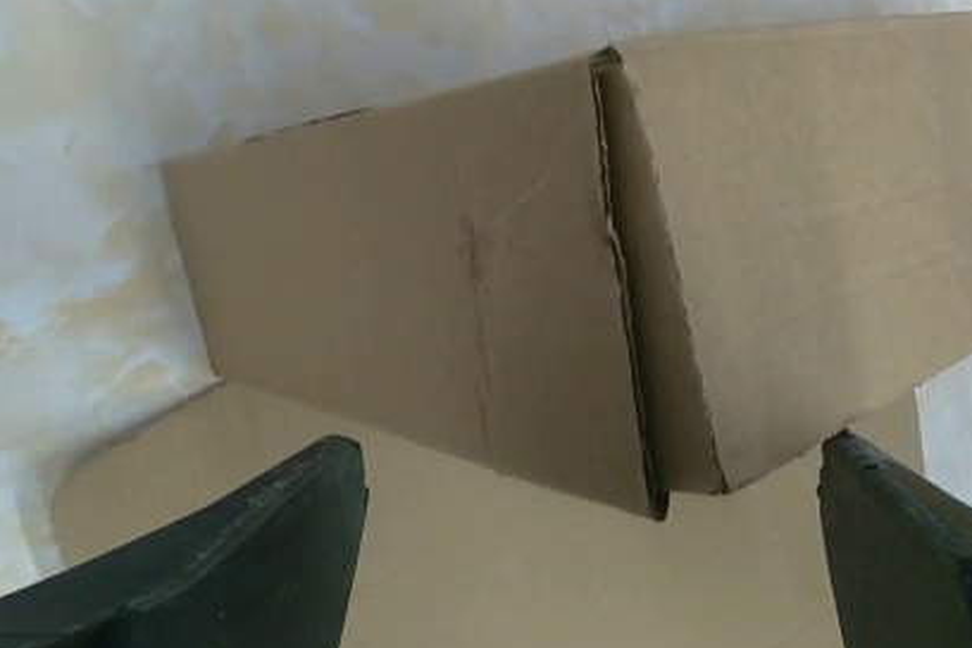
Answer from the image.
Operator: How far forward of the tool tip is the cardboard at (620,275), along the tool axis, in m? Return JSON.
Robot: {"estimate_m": 0.005}
